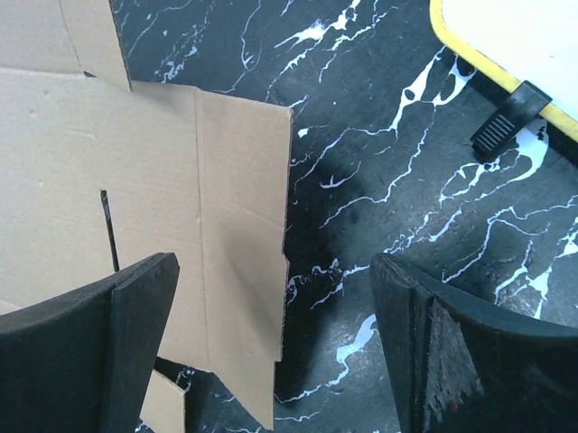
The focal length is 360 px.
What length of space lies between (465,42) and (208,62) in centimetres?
17.7

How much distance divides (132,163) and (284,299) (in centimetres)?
10.9

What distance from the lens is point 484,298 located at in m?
0.17

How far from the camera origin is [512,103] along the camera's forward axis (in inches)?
5.61

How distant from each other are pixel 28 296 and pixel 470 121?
31.2 cm

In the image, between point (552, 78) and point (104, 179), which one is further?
point (104, 179)

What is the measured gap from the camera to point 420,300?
9.7 cm

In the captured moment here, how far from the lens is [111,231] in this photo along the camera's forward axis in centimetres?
21.2

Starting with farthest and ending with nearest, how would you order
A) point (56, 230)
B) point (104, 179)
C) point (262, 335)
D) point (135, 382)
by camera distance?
point (56, 230)
point (104, 179)
point (262, 335)
point (135, 382)

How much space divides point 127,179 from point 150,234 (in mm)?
33

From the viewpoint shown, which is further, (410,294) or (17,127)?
(17,127)

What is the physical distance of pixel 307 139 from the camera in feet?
0.73

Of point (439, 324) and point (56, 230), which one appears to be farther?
point (56, 230)

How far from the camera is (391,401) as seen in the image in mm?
190

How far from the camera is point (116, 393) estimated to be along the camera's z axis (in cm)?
10.0

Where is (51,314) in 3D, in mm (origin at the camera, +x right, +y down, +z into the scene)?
(-53, 21, 77)

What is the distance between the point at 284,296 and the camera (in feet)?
0.51

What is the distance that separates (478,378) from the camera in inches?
2.79

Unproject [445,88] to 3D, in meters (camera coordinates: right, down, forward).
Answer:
(0.084, -0.070, 0.189)

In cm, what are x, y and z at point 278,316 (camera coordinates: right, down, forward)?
(-0.5, 4.4, 16.2)

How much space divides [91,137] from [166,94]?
0.06m

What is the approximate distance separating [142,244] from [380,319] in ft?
0.47

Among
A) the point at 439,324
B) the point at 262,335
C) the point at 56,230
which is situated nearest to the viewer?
the point at 439,324
